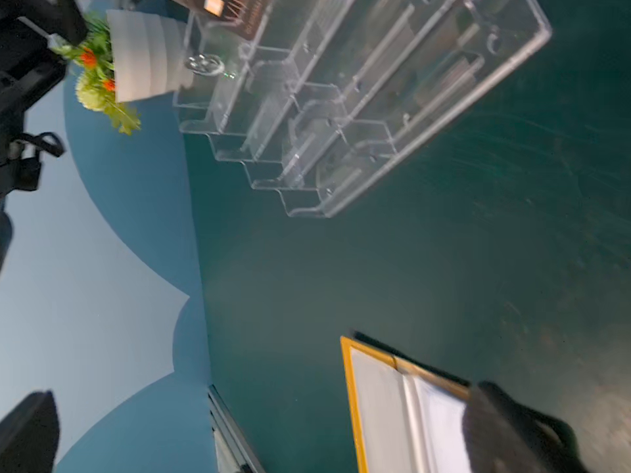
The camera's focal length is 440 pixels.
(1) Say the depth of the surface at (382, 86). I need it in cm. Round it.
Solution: 24 centimeters
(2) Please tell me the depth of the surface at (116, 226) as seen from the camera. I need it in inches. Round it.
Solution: 30 inches
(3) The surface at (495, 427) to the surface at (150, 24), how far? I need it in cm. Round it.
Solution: 63 centimeters
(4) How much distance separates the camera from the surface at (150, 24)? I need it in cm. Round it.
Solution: 57 centimeters
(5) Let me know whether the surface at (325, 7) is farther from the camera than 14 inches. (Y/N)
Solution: N
